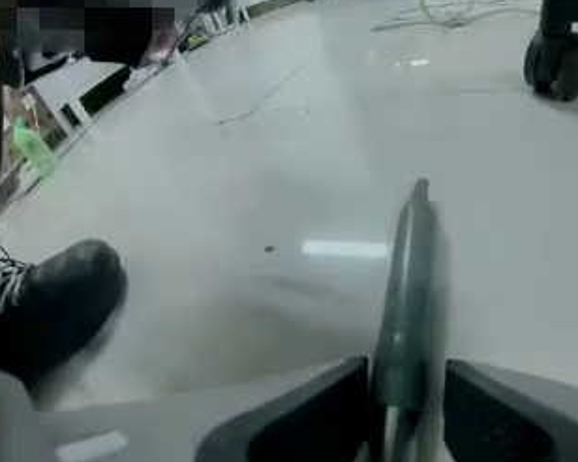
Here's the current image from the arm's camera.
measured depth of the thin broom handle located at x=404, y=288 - 0.112 m.
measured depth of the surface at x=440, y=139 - 0.195 m.
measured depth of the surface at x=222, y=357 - 0.162 m.
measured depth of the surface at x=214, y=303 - 0.190 m.
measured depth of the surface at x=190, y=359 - 0.171 m.
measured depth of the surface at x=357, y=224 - 0.177 m.
